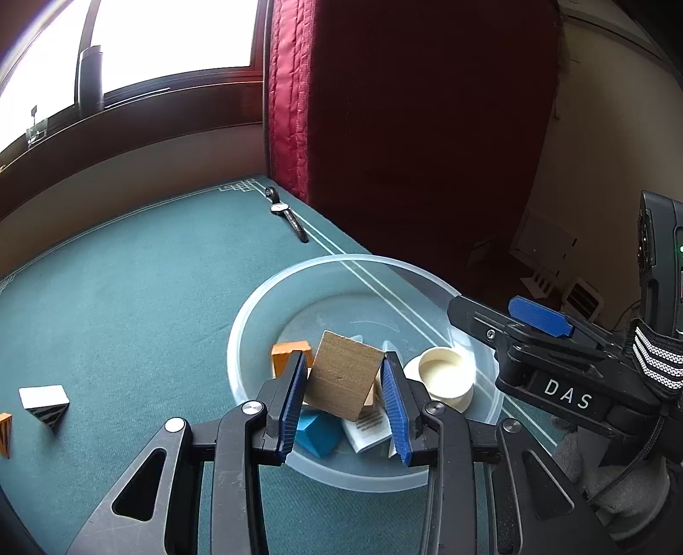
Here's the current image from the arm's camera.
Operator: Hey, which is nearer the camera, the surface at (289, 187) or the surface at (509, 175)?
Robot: The surface at (289, 187).
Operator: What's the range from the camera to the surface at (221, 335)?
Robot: 22.6 cm.
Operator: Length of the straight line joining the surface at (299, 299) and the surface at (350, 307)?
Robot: 5.4 cm.
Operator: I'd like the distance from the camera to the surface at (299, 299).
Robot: 26.1 cm.
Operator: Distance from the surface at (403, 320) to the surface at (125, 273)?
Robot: 36.3 cm.
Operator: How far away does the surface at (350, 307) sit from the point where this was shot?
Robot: 27.3 cm.
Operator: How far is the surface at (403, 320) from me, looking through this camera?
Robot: 26.6 cm.
